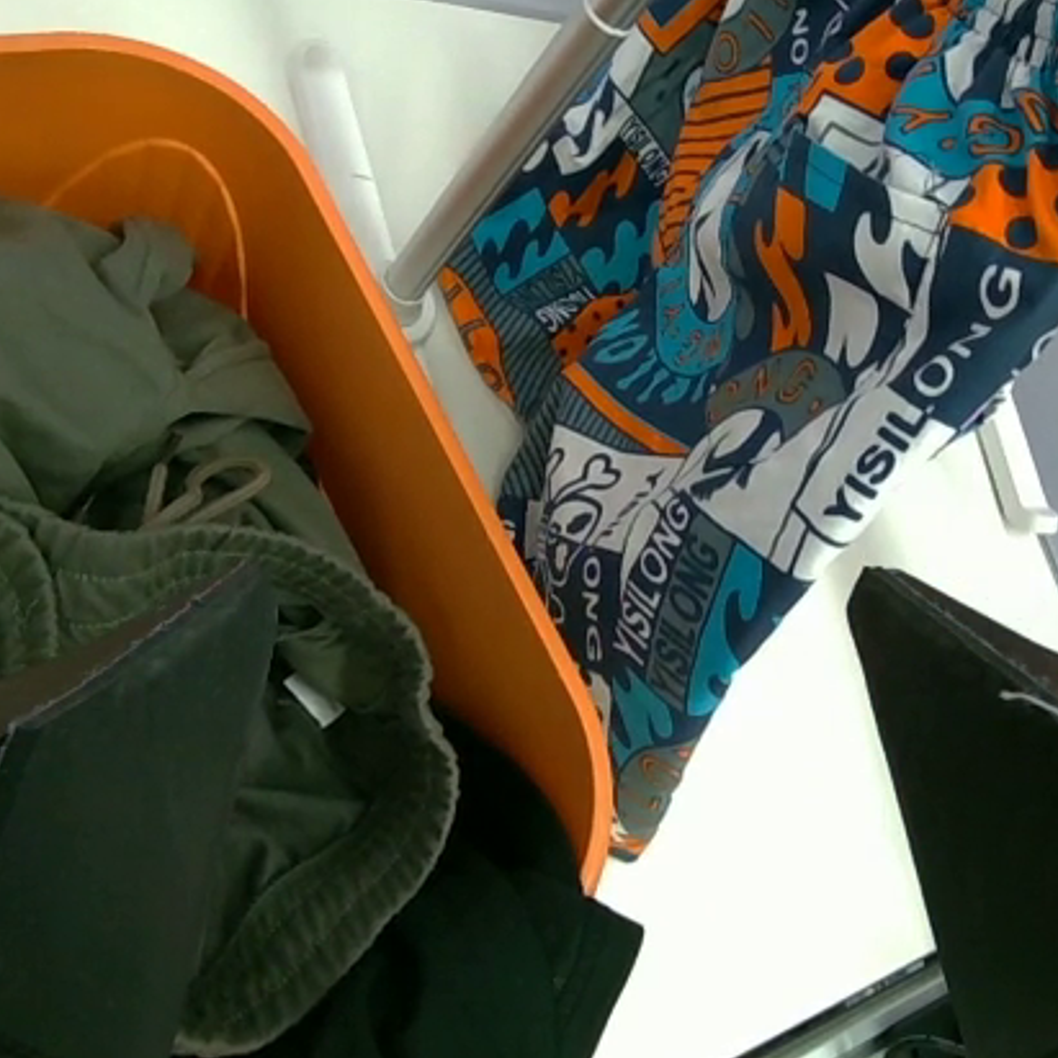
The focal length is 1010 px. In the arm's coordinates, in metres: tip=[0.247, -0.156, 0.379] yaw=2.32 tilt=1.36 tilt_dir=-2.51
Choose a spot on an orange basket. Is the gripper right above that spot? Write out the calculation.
Orange basket: pixel (104, 129)
Spot straight below the gripper: (171, 833)
Gap right in the picture ~ -0.094 m
Gap up in the picture ~ 0.258 m
Picture right, in the arm's axes = (cos(yaw), sin(yaw)) = (cos(2.32), sin(2.32)) = (-0.681, 0.732)
Picture up, in the arm's axes = (-sin(yaw), cos(yaw)) = (-0.732, -0.681)
Move = gap right * picture right + gap up * picture up = -0.094 * (-0.681, 0.732) + 0.258 * (-0.732, -0.681) = (-0.125, -0.245) m
New position = tip + move = (0.247, -0.156) + (-0.125, -0.245) = (0.122, -0.401) m
Length of the move = sqrt((-0.125)**2 + (-0.245)**2) = 0.275 m
Lined up (within 0.02 m)? 0.275 >= 0.02, so no
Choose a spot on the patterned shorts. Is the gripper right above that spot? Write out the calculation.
Patterned shorts: pixel (825, 207)
Spot straight below the gripper: (171, 833)
Gap right in the picture ~ 0.127 m
Gap up in the picture ~ 0.176 m
Picture right, in the arm's axes = (cos(yaw), sin(yaw)) = (cos(2.32), sin(2.32)) = (-0.681, 0.732)
Picture up, in the arm's axes = (-sin(yaw), cos(yaw)) = (-0.732, -0.681)
Move = gap right * picture right + gap up * picture up = 0.127 * (-0.681, 0.732) + 0.176 * (-0.732, -0.681) = (-0.215, -0.027) m
New position = tip + move = (0.247, -0.156) + (-0.215, -0.027) = (0.032, -0.183) m
Length of the move = sqrt((-0.215)**2 + (-0.027)**2) = 0.217 m
Lined up (within 0.02 m)? 0.217 >= 0.02, so no
